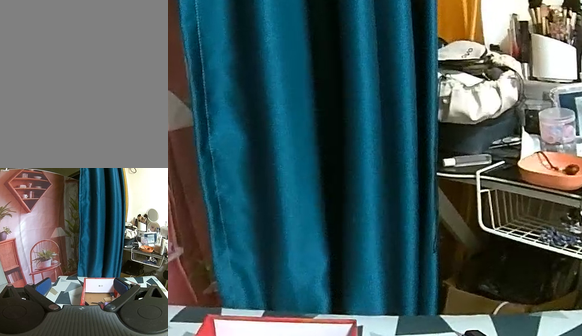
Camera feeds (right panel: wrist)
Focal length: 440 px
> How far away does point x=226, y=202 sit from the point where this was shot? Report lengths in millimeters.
828 mm.
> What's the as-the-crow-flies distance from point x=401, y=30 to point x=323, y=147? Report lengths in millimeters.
303 mm.
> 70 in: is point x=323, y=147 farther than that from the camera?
No.
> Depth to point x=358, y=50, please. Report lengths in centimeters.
84.0 cm.
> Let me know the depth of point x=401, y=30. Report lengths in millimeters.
918 mm.
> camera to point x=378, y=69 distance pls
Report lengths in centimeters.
90.8 cm.
